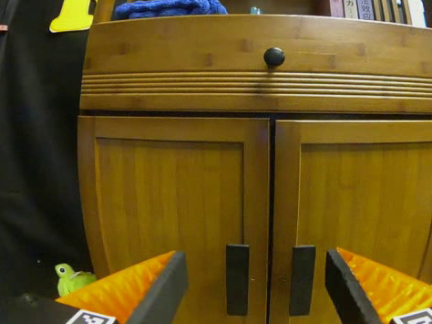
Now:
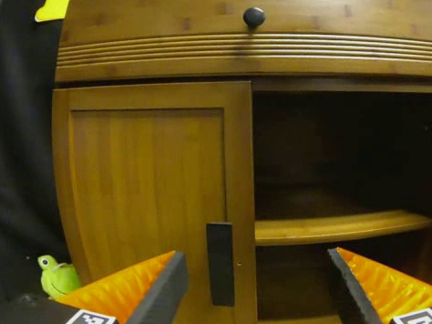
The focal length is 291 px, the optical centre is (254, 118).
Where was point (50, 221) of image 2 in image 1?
[62, 226]
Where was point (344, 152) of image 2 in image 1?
hidden
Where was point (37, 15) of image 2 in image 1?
[52, 26]
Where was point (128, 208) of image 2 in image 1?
[151, 229]
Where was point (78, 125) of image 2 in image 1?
[104, 152]
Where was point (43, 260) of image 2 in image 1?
[60, 268]
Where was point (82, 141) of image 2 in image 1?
[107, 167]
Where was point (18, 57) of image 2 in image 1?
[33, 66]
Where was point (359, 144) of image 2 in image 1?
hidden
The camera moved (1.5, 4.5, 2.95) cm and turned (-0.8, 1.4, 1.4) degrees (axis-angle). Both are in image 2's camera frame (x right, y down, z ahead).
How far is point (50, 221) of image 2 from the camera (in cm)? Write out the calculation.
Match in image 1: (62, 226)
Lens distortion: too large to triangulate
Estimated depth ≈ 75.1 cm
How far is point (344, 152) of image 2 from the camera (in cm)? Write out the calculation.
Match in image 1: hidden, so can't triangulate
Estimated depth ≈ 72.4 cm
